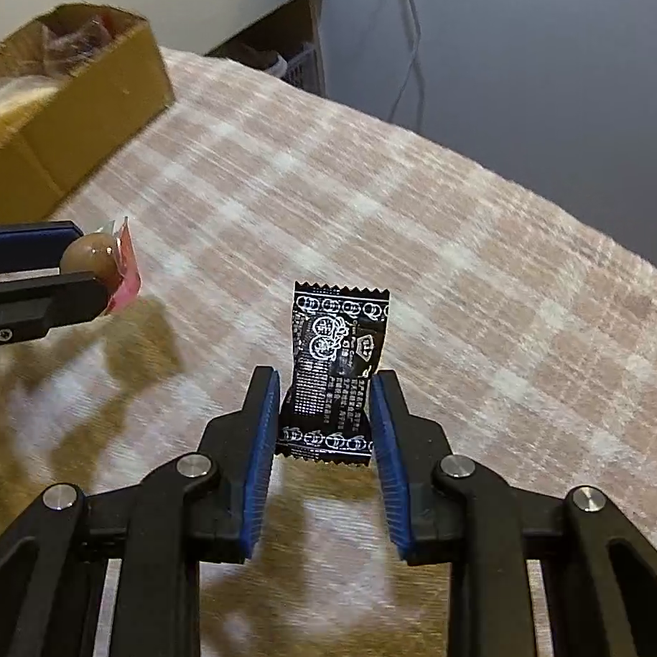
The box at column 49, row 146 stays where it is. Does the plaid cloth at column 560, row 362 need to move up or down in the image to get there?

Up

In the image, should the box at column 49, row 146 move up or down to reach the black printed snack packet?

Down

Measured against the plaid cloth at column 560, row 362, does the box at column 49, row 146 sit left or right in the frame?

Left

